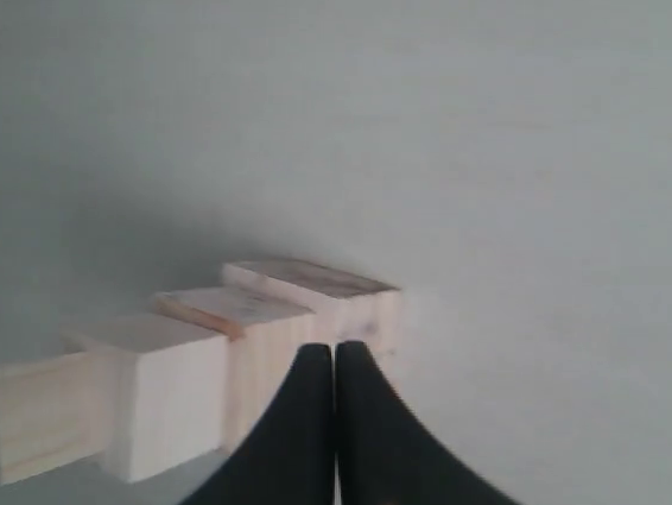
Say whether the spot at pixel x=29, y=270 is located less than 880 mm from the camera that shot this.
yes
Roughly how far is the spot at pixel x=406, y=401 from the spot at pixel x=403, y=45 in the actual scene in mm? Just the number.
219
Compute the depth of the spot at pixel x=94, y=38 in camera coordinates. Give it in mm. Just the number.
491
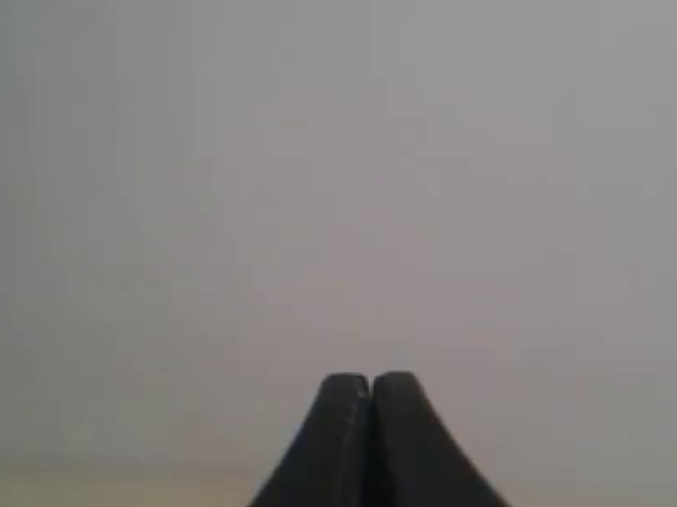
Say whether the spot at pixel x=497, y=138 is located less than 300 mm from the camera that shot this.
no
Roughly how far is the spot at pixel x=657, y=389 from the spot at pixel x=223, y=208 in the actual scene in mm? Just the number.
368
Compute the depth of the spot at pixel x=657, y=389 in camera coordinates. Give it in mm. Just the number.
651
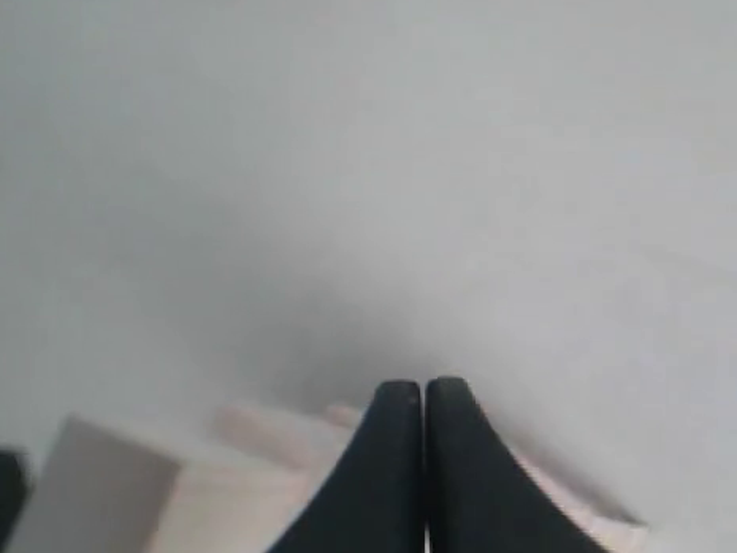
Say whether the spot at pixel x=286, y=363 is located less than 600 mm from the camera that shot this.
yes
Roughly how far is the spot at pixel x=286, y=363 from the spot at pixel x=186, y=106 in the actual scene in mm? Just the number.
221
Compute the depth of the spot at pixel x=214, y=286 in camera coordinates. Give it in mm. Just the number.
485
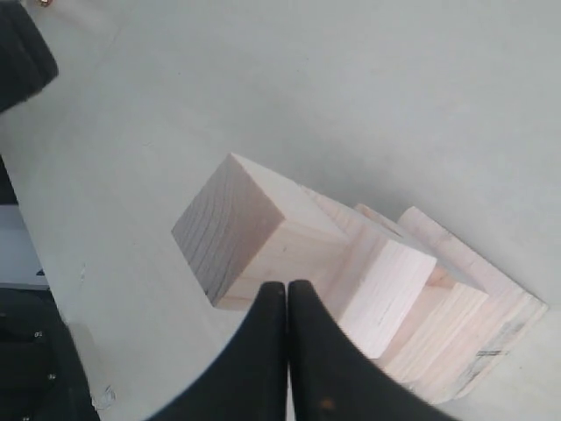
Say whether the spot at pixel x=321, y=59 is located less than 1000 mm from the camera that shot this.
yes
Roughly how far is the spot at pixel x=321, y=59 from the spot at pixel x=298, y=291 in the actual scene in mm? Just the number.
383
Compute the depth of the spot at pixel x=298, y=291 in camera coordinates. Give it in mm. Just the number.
107
